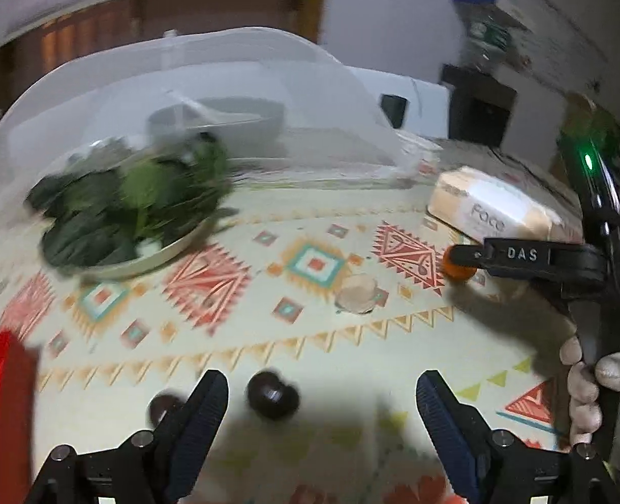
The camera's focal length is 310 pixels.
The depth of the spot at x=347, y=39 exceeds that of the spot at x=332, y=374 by 97 centimeters.
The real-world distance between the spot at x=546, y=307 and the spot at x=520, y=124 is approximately 210 centimeters.
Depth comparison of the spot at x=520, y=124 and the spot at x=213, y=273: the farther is the spot at x=520, y=124.
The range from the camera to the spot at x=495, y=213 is 28 centimeters.
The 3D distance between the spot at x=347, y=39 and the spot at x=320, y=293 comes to 135 centimeters.
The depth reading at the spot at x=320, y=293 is 24 centimeters.
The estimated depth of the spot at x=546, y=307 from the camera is 25 centimeters.
